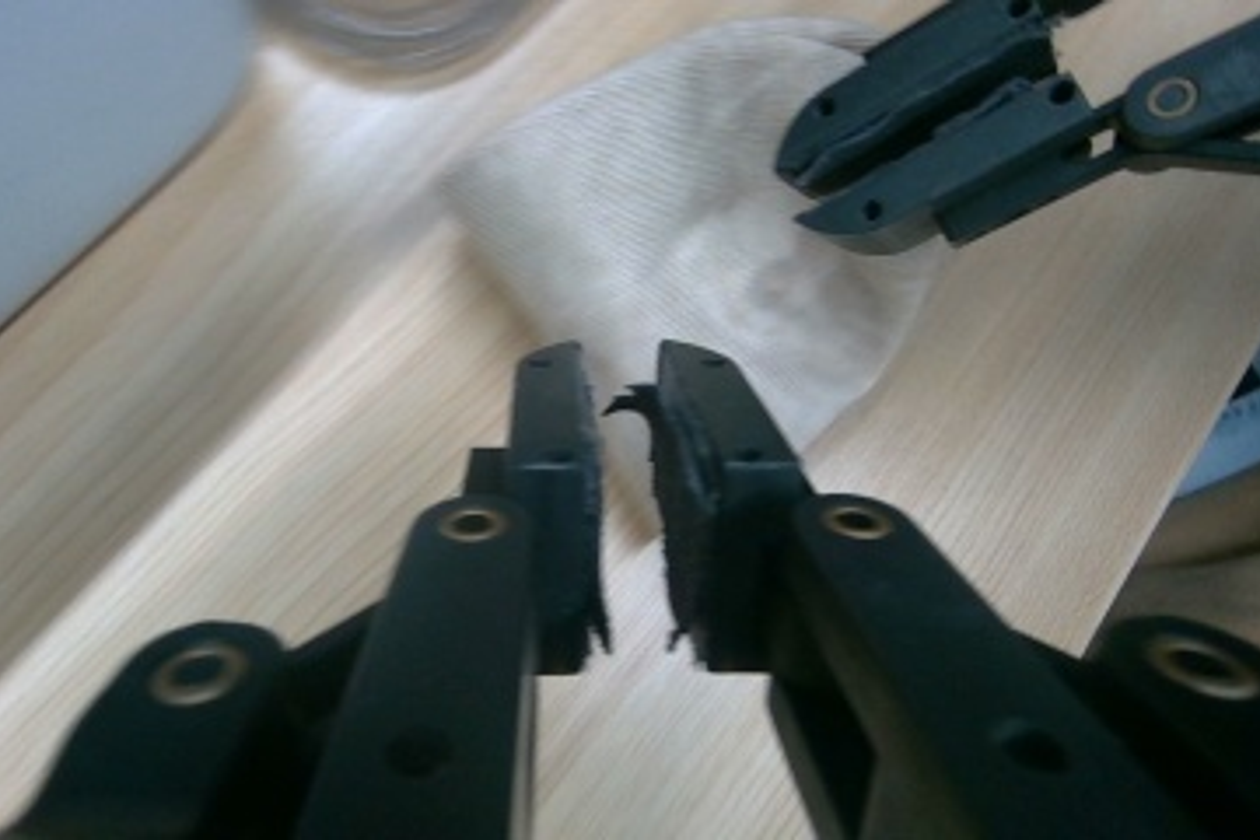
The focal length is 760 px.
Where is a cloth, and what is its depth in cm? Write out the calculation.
Pixel: (621, 201)
Endpoints: (634, 61), (817, 427)
Size in pixels = √((817 - 634)² + (427 - 61)²) = 409 px
Real size ≈ 8.6 cm
Depth = focal length × real size / size in pixels = 760 × 8.6 / 409 = 16.0 cm
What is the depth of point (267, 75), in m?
0.16
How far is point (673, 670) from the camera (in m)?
0.16
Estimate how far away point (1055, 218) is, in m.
0.20
